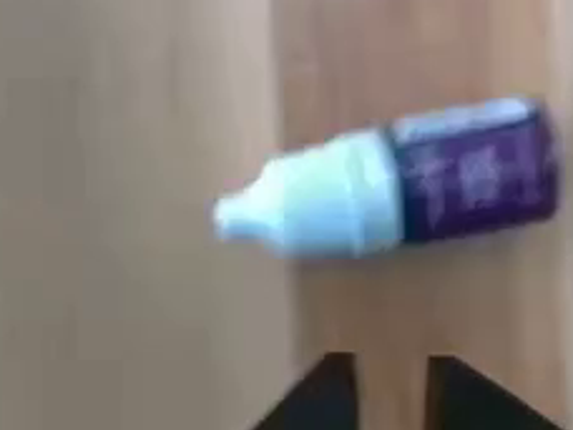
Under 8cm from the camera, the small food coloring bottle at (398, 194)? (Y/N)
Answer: N
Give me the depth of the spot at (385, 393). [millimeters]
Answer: 132mm
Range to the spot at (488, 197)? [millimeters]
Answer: 123mm
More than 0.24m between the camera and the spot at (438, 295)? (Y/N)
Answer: N
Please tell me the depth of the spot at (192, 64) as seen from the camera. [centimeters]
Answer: 13.2cm
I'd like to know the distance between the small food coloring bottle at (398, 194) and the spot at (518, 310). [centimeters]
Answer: 3.1cm
